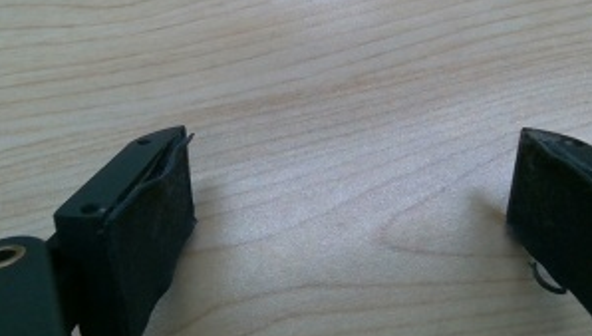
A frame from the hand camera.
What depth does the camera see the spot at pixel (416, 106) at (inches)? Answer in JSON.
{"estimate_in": 4.6}
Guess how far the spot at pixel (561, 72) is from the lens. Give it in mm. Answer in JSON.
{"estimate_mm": 119}
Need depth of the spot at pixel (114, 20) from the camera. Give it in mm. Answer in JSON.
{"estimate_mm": 134}
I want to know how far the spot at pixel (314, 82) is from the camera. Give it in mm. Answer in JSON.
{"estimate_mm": 120}
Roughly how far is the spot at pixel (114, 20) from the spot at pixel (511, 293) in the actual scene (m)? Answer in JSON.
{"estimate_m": 0.134}
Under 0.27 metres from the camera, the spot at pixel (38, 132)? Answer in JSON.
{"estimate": true}
